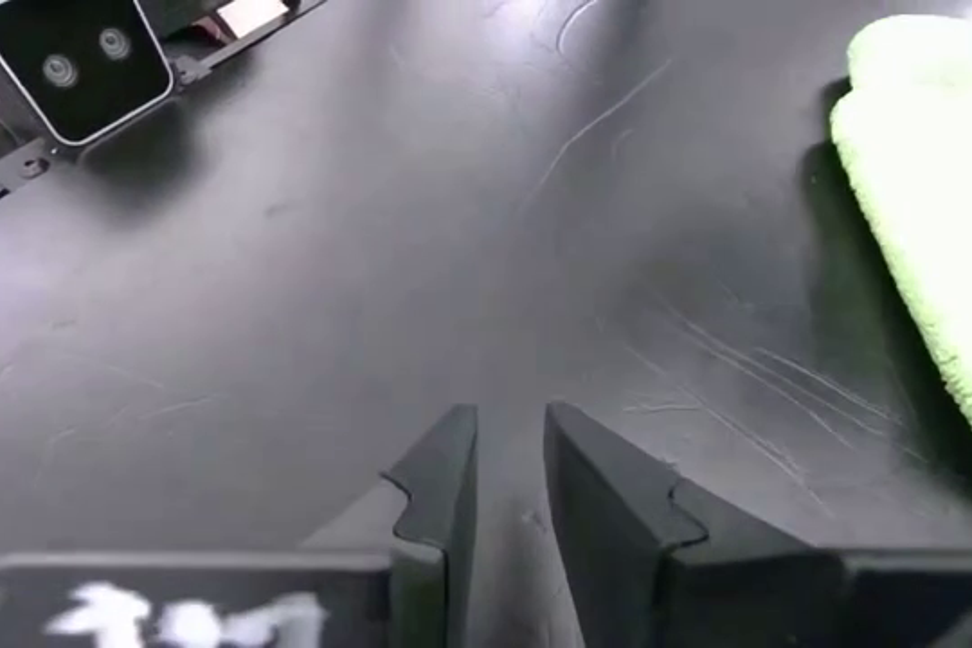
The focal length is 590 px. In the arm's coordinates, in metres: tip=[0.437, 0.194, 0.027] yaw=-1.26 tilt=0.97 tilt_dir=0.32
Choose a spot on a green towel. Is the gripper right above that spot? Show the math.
Green towel: at (927, 123)
Spot straight below the gripper: (501, 479)
Offset right in the picture: about 0.131 m
Offset up in the picture: about 0.102 m
Picture right, in the arm's axes = (cos(yaw), sin(yaw)) = (cos(-1.26), sin(-1.26)) = (0.306, -0.952)
Picture up, in the arm's axes = (-sin(yaw), cos(yaw)) = (0.952, 0.306)
Move = offset right * picture right + offset up * picture up = 0.131 * (0.306, -0.952) + 0.102 * (0.952, 0.306) = (0.137, -0.093) m
Target = tip + move = (0.437, 0.194) + (0.137, -0.093) = (0.574, 0.101) m
Length of the move = sqrt(0.137^2 + (-0.093)^2) = 0.166 m
Lined up (within 0.02 m)? 0.166 >= 0.02, so no
